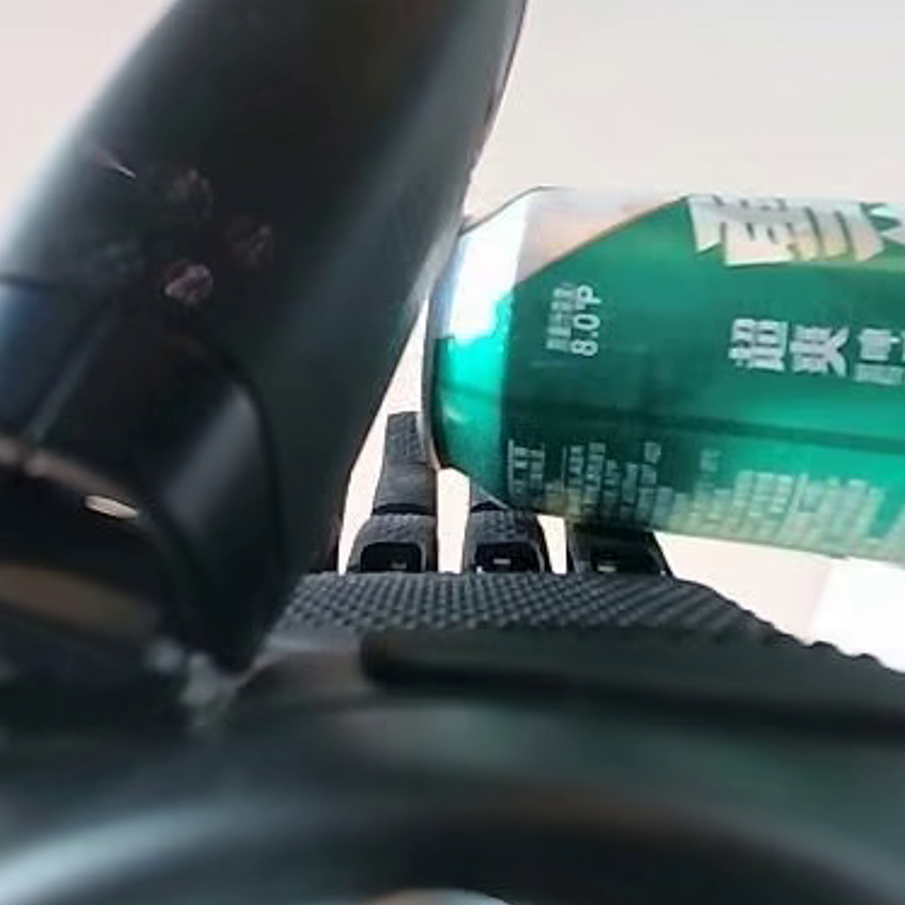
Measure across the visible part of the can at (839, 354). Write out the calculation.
Actual size ≈ 5.7 cm
Opposite edges: (826, 552), (850, 202)
Size in pixels = √((850 - 826)² + (552 - 202)²) = 351 px
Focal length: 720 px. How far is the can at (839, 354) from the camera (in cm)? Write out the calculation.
Distance = focal length × actual size / size in pixels = 720 × 5.7 / 351 = 11.7 cm
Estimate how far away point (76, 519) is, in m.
0.052
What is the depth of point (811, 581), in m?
0.388
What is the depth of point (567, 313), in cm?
11.5
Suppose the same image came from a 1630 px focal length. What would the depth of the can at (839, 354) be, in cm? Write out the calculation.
Distance = focal length × actual size / size in pixels = 1630 × 5.7 / 351 = 26.5 cm
